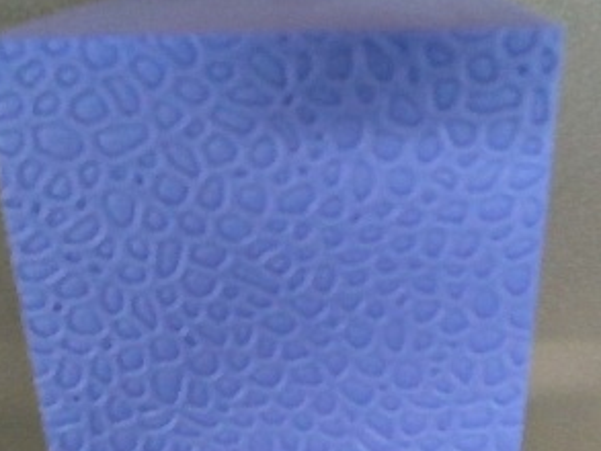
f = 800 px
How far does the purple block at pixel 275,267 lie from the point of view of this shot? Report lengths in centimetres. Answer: 8.6 cm, roughly.
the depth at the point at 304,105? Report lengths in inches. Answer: Its depth is about 3.2 in.
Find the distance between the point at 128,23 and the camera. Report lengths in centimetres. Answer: It's about 9.2 cm away.
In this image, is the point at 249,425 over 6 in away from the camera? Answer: No
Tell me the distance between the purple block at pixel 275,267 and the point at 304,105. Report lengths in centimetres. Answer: About 1.8 cm.
